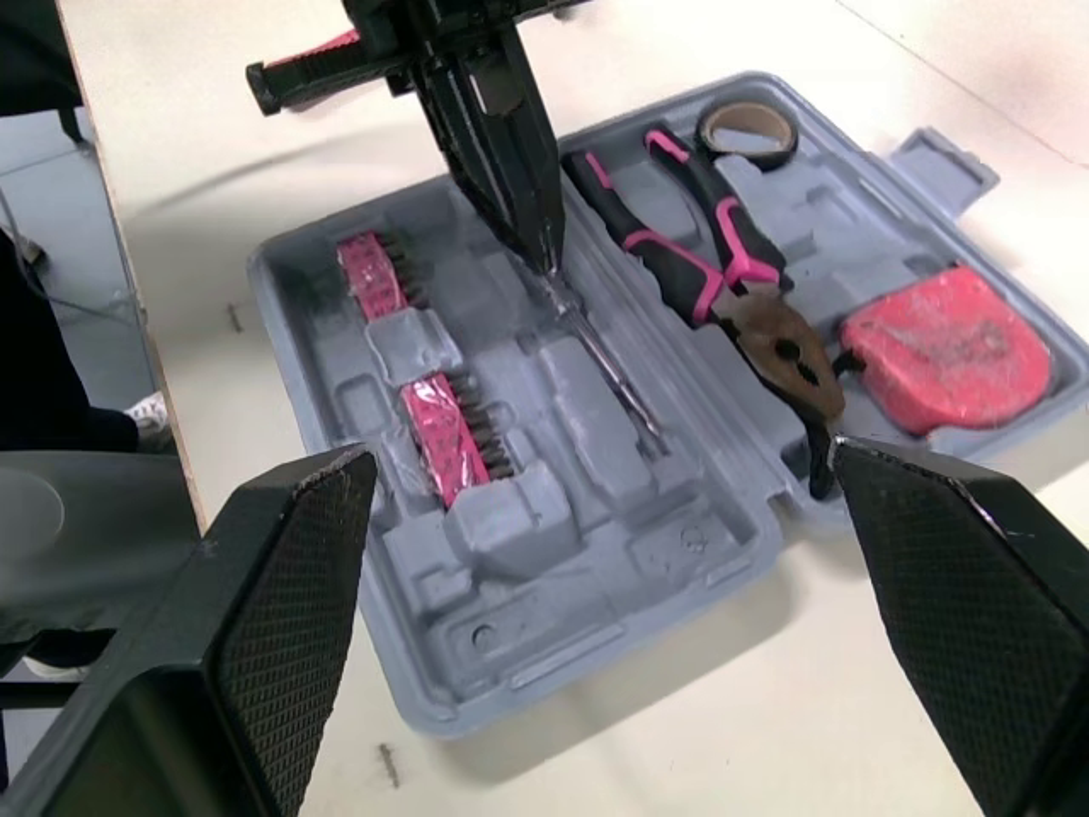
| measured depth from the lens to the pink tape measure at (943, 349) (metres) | 0.22 |
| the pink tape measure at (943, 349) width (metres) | 0.06 |
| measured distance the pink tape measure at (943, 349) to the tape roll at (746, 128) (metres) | 0.14 |
